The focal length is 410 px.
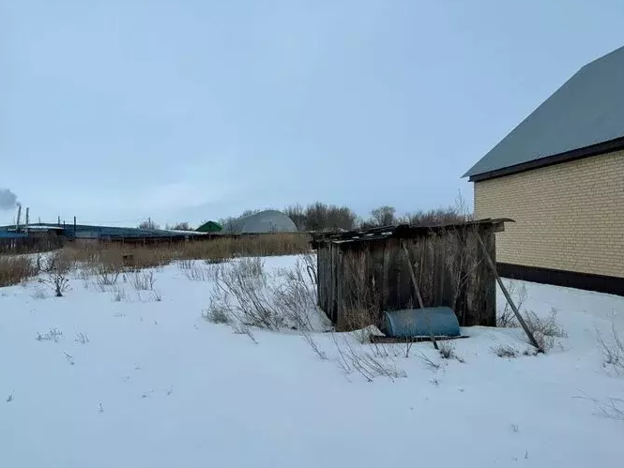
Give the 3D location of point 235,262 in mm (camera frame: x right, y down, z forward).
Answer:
(-3113, 1131, 16233)

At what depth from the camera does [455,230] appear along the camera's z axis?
23.1 feet

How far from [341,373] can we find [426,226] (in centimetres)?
309

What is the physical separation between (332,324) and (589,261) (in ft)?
26.3

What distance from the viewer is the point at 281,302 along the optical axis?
24.2ft

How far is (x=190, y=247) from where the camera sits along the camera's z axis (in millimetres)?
22139

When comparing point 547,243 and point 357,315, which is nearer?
point 357,315

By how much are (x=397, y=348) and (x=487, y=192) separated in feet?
39.5

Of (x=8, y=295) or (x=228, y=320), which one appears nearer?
(x=228, y=320)

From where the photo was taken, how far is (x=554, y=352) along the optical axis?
5.56m

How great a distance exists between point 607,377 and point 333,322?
3.59m

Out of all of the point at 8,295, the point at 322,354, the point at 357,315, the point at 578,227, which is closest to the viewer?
the point at 322,354

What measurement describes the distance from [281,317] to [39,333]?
4040 mm

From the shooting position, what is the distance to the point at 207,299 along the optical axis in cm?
943

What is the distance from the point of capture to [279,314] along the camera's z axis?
23.5 feet

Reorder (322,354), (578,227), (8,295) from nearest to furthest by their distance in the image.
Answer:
(322,354) < (8,295) < (578,227)

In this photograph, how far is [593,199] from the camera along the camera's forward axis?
11.5 metres

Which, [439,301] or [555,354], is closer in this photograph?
[555,354]

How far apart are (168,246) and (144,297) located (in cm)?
1457

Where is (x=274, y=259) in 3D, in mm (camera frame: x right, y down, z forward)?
(-1887, 1216, 19616)

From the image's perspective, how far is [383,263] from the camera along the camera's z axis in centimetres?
674

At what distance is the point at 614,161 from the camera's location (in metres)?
11.0

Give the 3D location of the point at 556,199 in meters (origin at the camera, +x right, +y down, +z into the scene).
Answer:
(6.76, -0.96, 12.71)
